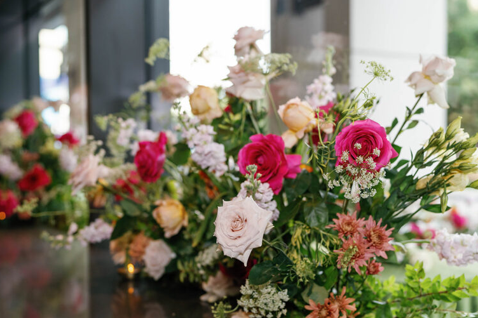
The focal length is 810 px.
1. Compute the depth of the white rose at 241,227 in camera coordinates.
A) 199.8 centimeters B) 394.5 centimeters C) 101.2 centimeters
C
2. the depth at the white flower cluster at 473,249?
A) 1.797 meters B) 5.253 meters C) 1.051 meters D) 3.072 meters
C
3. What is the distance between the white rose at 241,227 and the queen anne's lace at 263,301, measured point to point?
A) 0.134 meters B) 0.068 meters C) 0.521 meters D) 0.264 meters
A
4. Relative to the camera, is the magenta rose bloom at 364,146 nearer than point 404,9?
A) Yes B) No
A
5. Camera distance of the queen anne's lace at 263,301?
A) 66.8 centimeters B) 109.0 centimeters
B
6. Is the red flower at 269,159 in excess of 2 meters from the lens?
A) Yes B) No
B
